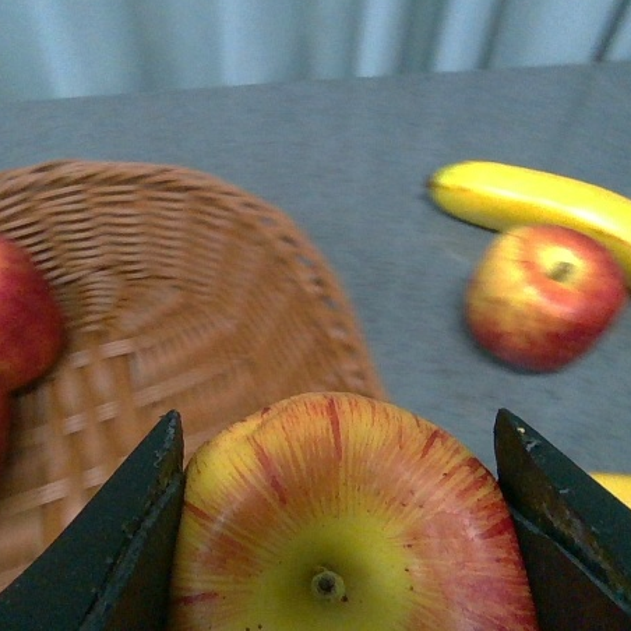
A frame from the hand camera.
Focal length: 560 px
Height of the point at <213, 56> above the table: 1.8 centimeters
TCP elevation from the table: 15.1 centimeters
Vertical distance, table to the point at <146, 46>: 2.5 centimeters
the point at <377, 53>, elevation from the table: 1.7 centimeters
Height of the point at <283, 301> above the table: 5.1 centimeters
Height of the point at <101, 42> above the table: 3.9 centimeters
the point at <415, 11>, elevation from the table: 4.4 centimeters
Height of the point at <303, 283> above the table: 6.5 centimeters
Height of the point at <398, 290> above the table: 0.0 centimeters
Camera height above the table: 24.1 centimeters
